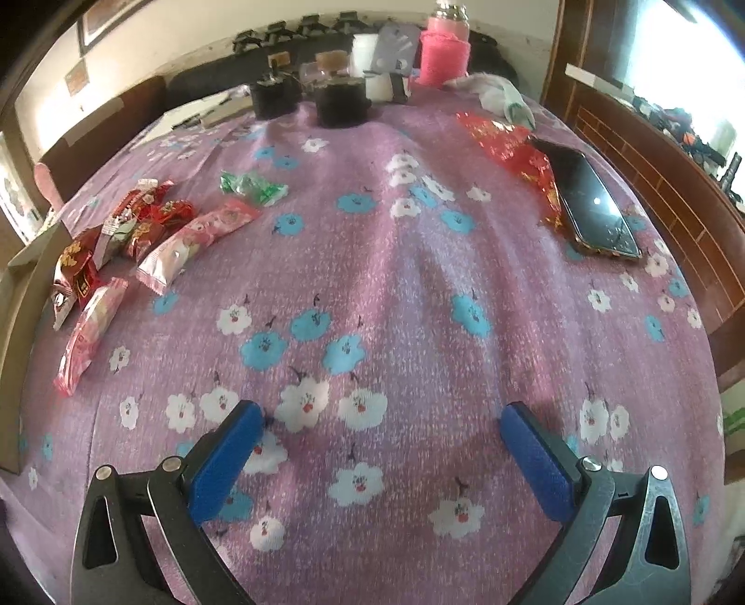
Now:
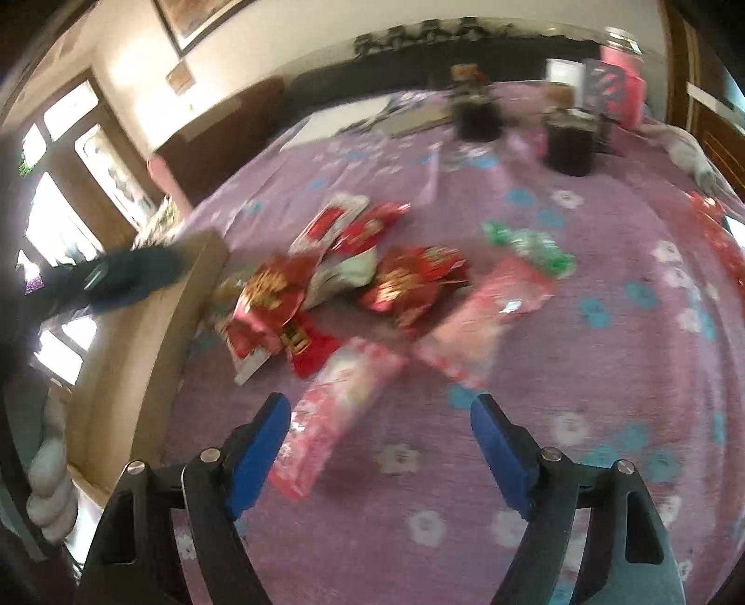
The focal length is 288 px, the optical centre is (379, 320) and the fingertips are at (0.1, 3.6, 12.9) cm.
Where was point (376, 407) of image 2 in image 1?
[114, 321]
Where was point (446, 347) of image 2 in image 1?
[150, 269]
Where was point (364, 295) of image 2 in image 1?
[125, 247]
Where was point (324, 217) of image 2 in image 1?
[126, 199]
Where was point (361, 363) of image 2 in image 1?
[105, 289]
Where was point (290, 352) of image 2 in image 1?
[79, 297]
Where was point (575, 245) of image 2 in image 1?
[301, 178]
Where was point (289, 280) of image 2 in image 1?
[82, 245]
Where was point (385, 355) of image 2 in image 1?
[121, 283]
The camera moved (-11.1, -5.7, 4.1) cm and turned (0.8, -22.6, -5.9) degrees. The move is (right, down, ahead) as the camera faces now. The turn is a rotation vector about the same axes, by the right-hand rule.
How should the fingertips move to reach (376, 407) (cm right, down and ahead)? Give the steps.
Same point in image 1: (114, 321)
Lens distortion: too large to triangulate
Estimated depth: about 14.8 cm
Right of the camera: about -0.2 cm
Down from the camera: about 4.7 cm
From the fingertips = (right, down, depth) - fingertips = (-0.2, 4.7, 14.8) - (0.1, 3.6, 12.9) = (-0.3, 1.1, 1.9) cm
Between the fingers? no
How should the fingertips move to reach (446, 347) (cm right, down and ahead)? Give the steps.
Same point in image 1: (150, 269)
Lens distortion: too large to triangulate
Estimated depth: about 14.2 cm
Right of the camera = (x - centre x) * depth / focal length = (446 - 379) * 14.2 / 288 = 3.3 cm
Down from the camera = (y - centre y) * depth / focal length = (347 - 320) * 14.2 / 288 = 1.3 cm
From the fingertips = (right, down, depth) - fingertips = (3.3, 1.3, 14.2) - (0.1, 3.6, 12.9) = (3.2, -2.3, 1.3) cm
Between the fingers? no
